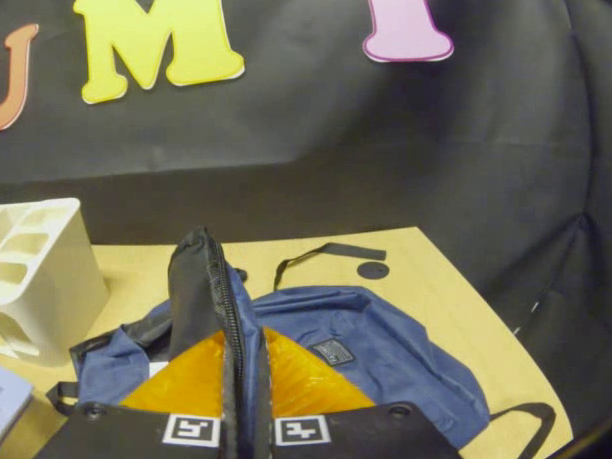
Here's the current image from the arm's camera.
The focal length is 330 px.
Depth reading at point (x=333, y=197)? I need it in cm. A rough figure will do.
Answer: Estimated at 62 centimetres.
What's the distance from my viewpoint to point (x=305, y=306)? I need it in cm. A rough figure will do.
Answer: It's about 40 centimetres away.
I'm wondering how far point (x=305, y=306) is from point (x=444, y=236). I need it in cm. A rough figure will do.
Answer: Approximately 40 centimetres.
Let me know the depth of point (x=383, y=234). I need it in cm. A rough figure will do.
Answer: Roughly 67 centimetres.
